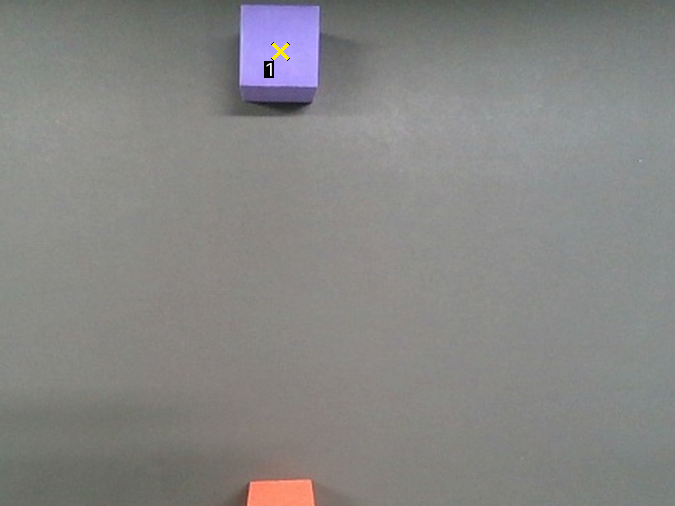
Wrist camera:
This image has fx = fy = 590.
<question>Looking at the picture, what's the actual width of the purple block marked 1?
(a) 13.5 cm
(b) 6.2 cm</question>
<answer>(b)</answer>
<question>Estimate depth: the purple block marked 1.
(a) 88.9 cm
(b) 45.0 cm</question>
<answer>(b)</answer>
